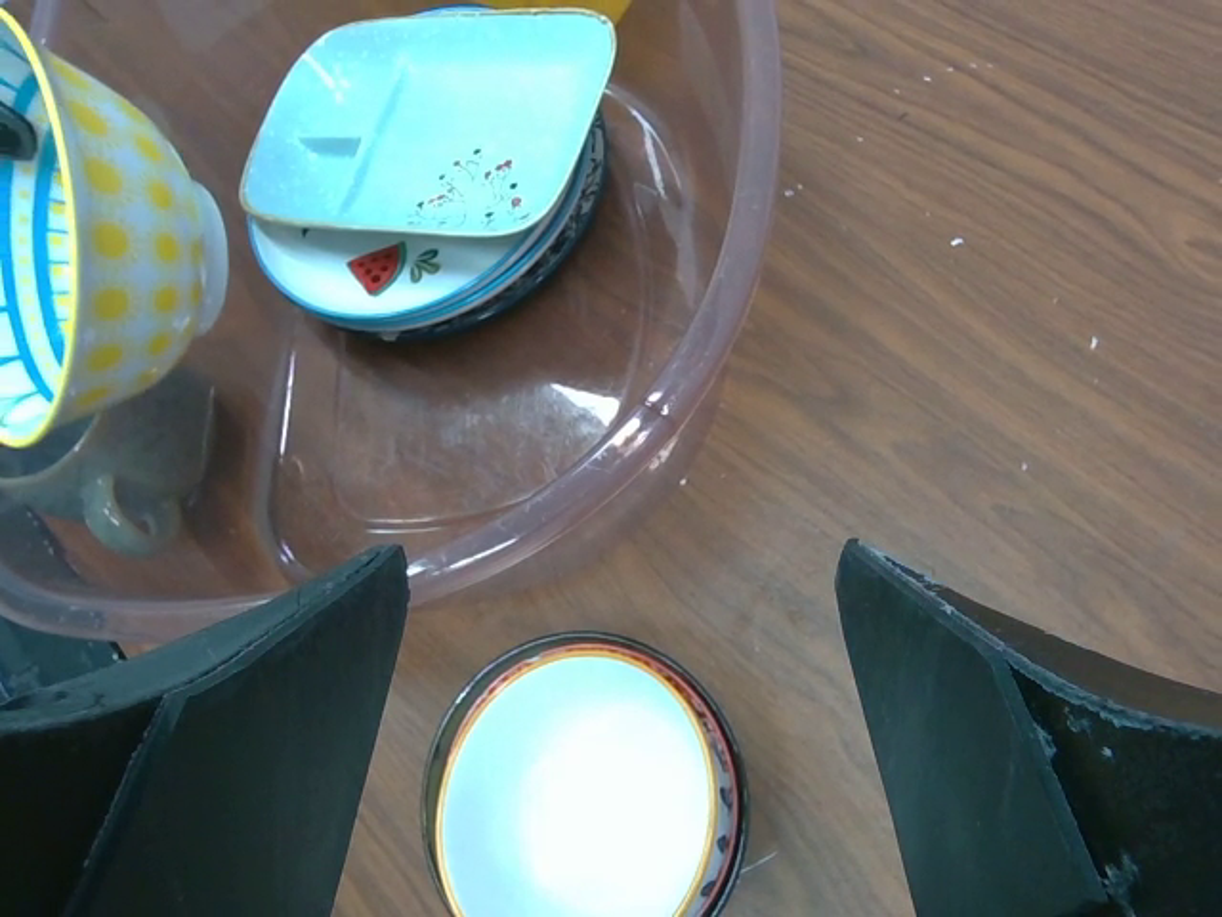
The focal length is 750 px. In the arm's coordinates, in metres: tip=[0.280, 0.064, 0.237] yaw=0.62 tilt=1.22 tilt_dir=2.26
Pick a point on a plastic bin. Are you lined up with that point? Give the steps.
Plastic bin: at (499, 447)
Going straight down, the gripper lands at: (712, 662)
Offset right in the picture ≈ -0.112 m
Offset up in the picture ≈ 0.115 m
Picture right, in the arm's axes = (cos(yaw), sin(yaw)) = (cos(0.62), sin(0.62)) = (0.814, 0.581)
Picture up, in the arm's axes = (-sin(yaw), cos(yaw)) = (-0.581, 0.814)
Move = offset right × picture right + offset up × picture up = -0.112 × (0.814, 0.581) + 0.115 × (-0.581, 0.814) = (-0.158, 0.029) m
Goal = tip + move = (0.280, 0.064) + (-0.158, 0.029) = (0.122, 0.093) m
Length of the move = √((-0.158)² + 0.029²) = 0.161 m
Lined up (within 0.02 m)? 0.161 ≥ 0.02, so no
